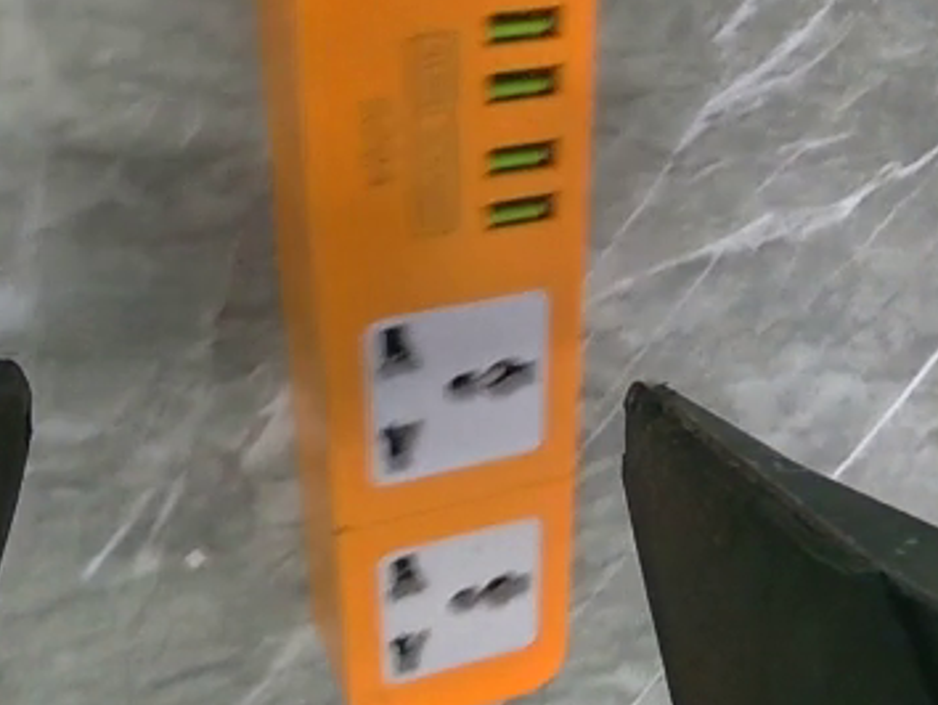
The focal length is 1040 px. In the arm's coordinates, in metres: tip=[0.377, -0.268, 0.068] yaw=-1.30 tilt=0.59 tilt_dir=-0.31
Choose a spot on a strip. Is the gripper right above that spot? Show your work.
Strip: pixel (435, 351)
Going straight down, the gripper lands at: (236, 265)
Gap right in the image: about 0.027 m
Gap up in the image: about -0.007 m
Image right, in the arm's axes = (cos(yaw), sin(yaw)) = (cos(-1.30), sin(-1.30)) = (0.267, -0.964)
Image up, in the arm's axes = (-sin(yaw), cos(yaw)) = (0.964, 0.267)
Move = gap right * image right + gap up * image up = 0.027 * (0.267, -0.964) + (-0.007) * (0.964, 0.267) = (0.000, -0.028) m
Goal = tip + move = (0.377, -0.268) + (0.000, -0.028) = (0.377, -0.296) m
Distance to move = sqrt(0.000^2 + (-0.028)^2) = 0.028 m
Lined up (within 0.02 m)? 0.028 >= 0.02, so no
